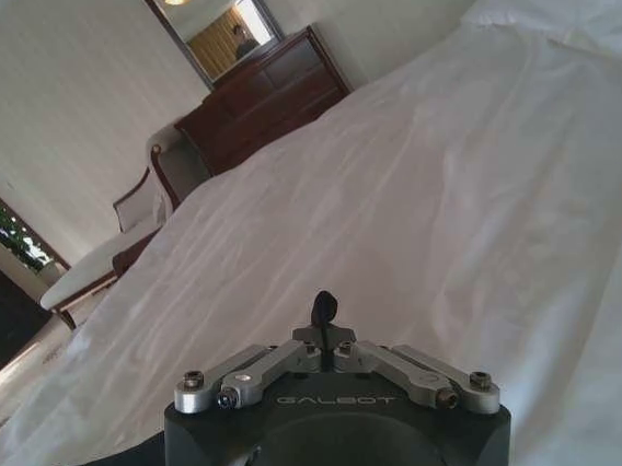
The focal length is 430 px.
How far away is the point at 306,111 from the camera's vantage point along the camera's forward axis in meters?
2.94

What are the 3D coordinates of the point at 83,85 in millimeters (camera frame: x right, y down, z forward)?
(-1845, -1196, 3421)

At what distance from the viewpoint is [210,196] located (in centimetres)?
136.1

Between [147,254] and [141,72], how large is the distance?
2.67 metres

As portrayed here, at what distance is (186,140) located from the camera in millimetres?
3205

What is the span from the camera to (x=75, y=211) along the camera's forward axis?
3.97 meters

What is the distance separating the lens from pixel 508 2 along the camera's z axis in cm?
97.7

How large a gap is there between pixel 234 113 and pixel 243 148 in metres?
0.25

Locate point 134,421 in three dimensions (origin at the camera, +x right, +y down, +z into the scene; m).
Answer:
(-0.220, 0.235, 0.522)

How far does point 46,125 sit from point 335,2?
2.60m

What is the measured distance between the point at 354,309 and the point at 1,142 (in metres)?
4.36

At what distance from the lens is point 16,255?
470.4 centimetres

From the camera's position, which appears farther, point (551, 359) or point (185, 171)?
point (185, 171)

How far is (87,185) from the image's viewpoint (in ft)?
12.60

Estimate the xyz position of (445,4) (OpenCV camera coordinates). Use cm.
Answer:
(93.3, -159.3, 300.6)

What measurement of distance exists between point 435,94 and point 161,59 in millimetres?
3026

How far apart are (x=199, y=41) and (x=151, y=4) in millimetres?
402

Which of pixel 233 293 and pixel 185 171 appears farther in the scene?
pixel 185 171

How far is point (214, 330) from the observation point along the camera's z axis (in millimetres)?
581

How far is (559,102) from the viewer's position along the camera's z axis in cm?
54.0

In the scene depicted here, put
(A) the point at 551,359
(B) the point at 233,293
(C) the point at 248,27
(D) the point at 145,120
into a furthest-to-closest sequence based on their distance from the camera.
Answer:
(D) the point at 145,120, (C) the point at 248,27, (B) the point at 233,293, (A) the point at 551,359

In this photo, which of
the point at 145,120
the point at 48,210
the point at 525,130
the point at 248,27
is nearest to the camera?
the point at 525,130
